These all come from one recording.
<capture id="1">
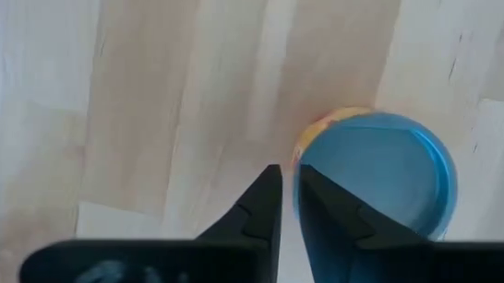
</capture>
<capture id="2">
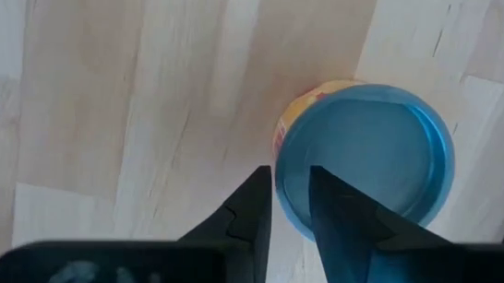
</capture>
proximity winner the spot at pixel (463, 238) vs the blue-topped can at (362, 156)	blue-topped can at (362, 156)
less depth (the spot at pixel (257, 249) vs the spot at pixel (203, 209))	spot at pixel (257, 249)
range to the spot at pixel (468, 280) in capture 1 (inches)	1.4
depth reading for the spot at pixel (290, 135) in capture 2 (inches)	3.9
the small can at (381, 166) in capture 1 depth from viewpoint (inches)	5.0
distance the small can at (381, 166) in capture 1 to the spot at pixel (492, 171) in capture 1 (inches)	2.5
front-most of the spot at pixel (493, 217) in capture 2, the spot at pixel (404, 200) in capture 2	spot at pixel (404, 200) in capture 2
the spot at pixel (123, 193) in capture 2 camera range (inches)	5.5
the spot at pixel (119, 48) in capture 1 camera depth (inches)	5.8
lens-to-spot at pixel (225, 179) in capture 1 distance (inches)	6.1
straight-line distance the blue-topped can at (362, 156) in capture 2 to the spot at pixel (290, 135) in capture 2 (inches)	1.2
